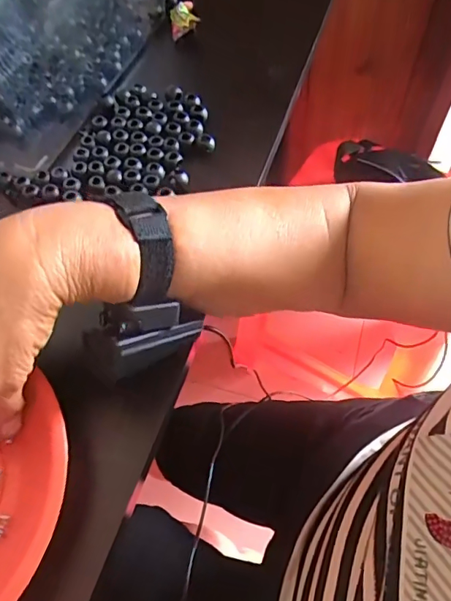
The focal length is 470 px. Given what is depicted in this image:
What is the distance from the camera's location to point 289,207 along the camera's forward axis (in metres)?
0.299

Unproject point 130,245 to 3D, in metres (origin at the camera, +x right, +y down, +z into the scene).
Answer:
(-0.050, -0.029, 0.248)

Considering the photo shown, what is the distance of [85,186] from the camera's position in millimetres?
378

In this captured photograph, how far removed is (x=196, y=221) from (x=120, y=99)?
21.5 cm

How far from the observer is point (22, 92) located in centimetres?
42.7

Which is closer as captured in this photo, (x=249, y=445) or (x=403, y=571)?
(x=403, y=571)

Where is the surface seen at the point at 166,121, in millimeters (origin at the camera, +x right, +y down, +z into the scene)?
(-51, -153, 409)

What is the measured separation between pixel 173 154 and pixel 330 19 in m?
0.700

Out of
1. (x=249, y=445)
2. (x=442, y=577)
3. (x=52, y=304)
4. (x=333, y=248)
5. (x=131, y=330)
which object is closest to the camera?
(x=442, y=577)

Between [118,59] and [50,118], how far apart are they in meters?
0.090

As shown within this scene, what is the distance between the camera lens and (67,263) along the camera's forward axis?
0.233 meters

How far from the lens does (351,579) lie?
9.78 inches

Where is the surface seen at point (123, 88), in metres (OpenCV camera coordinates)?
(-0.093, -0.193, 0.435)

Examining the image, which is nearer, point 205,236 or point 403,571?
point 403,571

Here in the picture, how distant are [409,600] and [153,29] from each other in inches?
20.51

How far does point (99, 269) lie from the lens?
238 millimetres

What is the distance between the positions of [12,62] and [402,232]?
37.9 cm

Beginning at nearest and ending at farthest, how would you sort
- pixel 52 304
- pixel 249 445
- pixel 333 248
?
pixel 52 304 → pixel 333 248 → pixel 249 445

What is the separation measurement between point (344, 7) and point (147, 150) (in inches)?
26.50

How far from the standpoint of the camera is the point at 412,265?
0.275m

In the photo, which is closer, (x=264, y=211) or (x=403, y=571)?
(x=403, y=571)

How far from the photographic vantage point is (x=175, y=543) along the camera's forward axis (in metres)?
0.554

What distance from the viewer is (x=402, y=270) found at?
0.926ft
